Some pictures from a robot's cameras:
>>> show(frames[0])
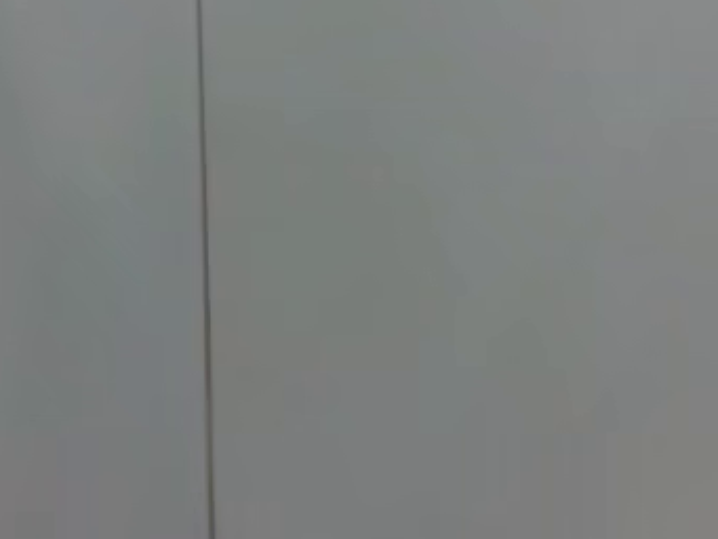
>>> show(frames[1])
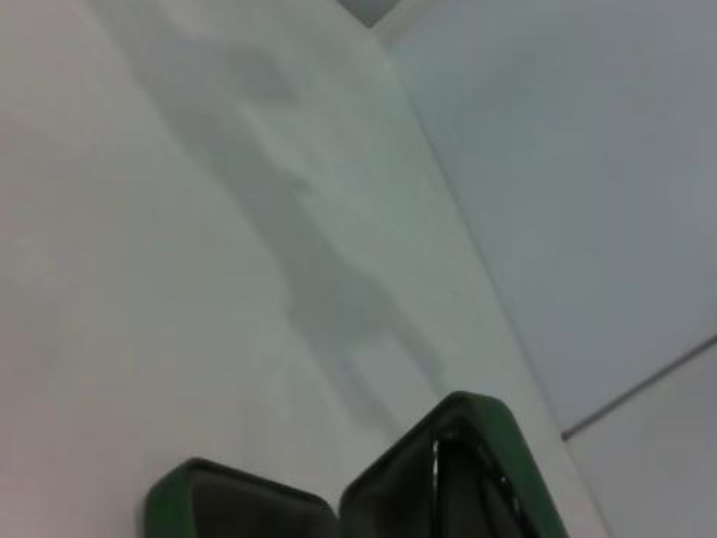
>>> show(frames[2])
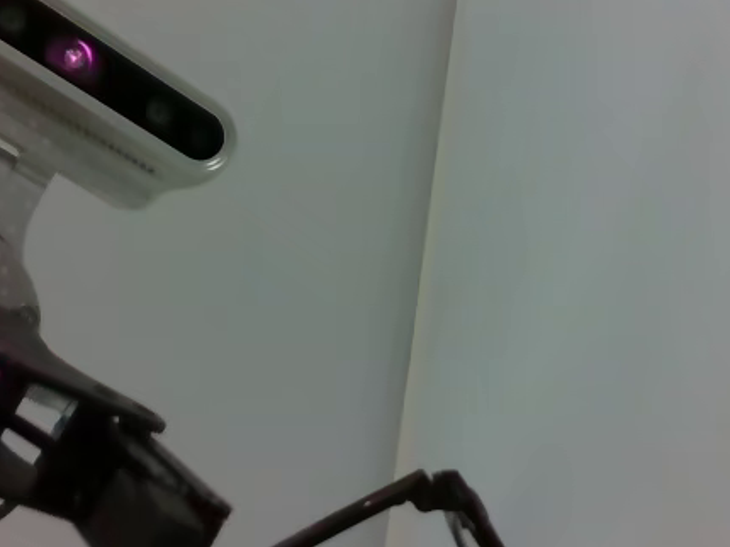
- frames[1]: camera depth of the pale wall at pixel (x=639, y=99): 21 inches
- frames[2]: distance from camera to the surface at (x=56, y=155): 10 inches
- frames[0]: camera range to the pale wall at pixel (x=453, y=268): 21 inches
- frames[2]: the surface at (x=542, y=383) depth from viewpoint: 26 inches
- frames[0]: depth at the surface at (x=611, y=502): 19 inches
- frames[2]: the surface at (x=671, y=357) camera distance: 23 inches
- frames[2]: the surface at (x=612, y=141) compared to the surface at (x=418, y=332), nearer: The surface at (x=612, y=141)
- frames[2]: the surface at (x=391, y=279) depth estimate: 32 inches
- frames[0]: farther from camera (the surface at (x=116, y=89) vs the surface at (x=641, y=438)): The surface at (x=116, y=89)
